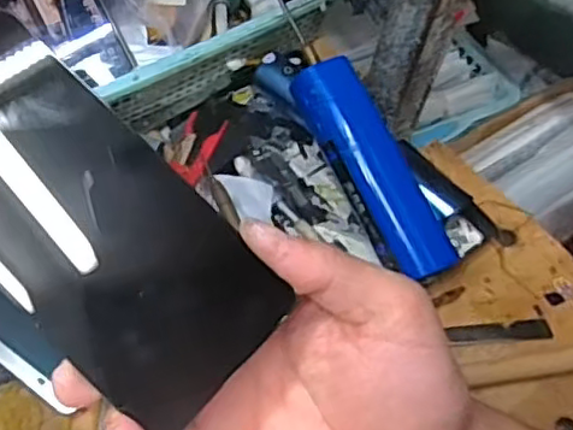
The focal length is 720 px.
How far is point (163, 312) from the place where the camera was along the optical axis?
0.253 m

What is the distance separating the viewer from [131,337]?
0.830 ft

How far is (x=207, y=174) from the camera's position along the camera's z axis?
429 mm

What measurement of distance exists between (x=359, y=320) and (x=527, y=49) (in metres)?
0.549

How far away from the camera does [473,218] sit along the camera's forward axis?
0.461 meters

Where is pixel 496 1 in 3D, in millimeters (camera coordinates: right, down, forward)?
(197, -209, 731)

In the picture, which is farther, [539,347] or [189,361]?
[539,347]

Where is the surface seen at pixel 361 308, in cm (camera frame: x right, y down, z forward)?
(2.4, 3.2, 27.0)

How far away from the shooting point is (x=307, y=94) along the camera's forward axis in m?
0.423

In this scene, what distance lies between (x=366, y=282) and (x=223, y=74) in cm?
24.2

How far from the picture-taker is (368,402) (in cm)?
27.2

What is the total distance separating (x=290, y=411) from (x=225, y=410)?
0.026 m

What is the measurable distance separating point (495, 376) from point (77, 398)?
9.52 inches

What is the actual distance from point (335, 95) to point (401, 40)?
0.166 ft

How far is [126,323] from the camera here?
0.829 ft

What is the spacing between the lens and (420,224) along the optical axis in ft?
1.372

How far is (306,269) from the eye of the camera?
0.848 ft

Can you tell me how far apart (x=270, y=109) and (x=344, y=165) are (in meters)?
0.090

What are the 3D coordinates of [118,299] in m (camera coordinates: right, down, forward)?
(-0.061, 0.030, 0.252)
